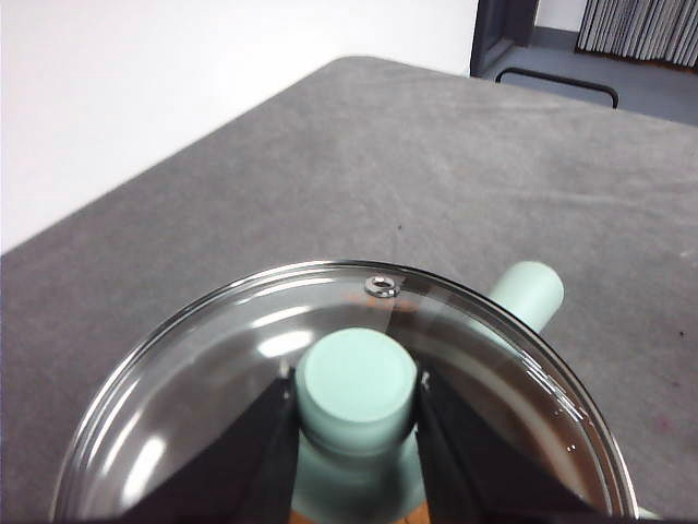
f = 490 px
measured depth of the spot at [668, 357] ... 36.4 cm.
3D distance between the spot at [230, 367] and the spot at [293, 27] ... 61.7 cm.
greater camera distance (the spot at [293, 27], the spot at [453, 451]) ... The spot at [293, 27].
